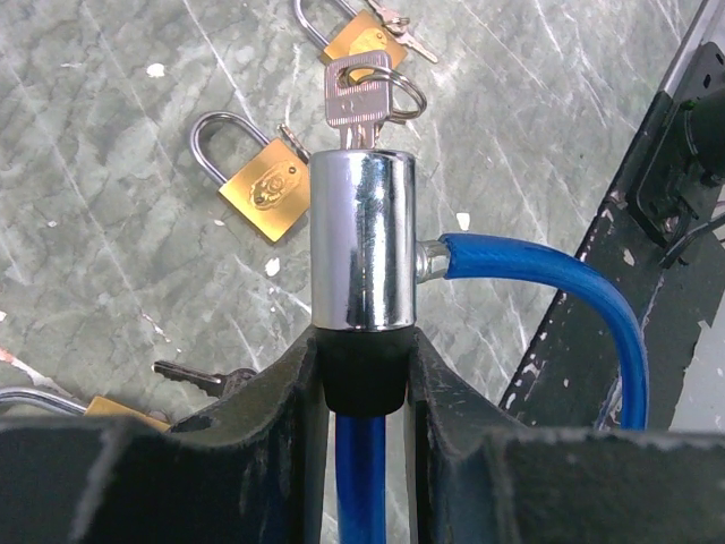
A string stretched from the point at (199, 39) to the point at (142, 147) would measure 2.3 inches.
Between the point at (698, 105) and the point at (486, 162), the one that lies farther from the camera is the point at (698, 105).
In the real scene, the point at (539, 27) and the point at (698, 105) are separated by 5.2 inches, point to point.
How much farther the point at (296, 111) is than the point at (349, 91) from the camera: 4.6 inches.
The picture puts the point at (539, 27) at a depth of 12.3 inches.
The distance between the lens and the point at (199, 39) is 8.6 inches.
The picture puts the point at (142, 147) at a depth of 7.9 inches.
